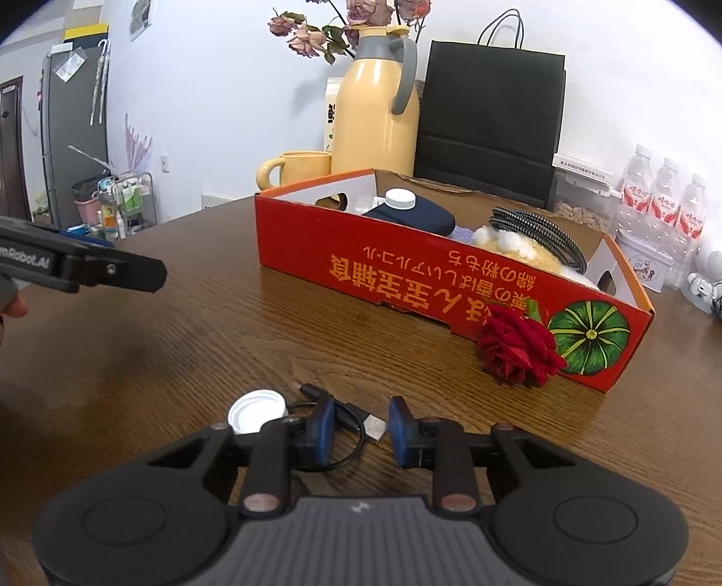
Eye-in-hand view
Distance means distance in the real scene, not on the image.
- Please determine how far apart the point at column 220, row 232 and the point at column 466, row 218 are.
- 31.6 centimetres
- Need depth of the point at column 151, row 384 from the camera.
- 17.6 centimetres
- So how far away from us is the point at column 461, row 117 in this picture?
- 48.6 centimetres
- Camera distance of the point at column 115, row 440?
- 13.9 centimetres
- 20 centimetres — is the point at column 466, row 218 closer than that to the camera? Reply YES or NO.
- NO
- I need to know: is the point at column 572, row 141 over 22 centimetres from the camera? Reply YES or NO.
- YES
